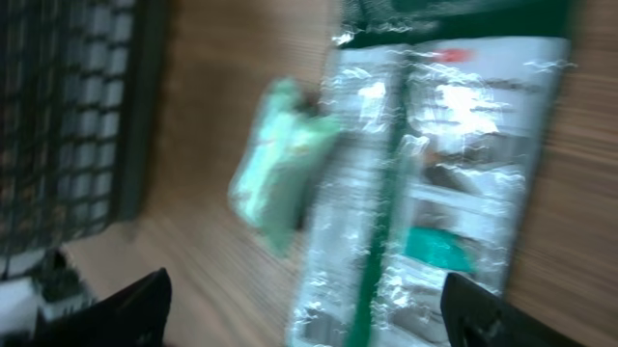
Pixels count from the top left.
Prompt: How much left-right adjustment before the fingers are lined up with the pale green packet?
Response: Left: 1.0cm.

Prompt: How far must you still advance to be level with the pale green packet?
Response: 12.9cm.

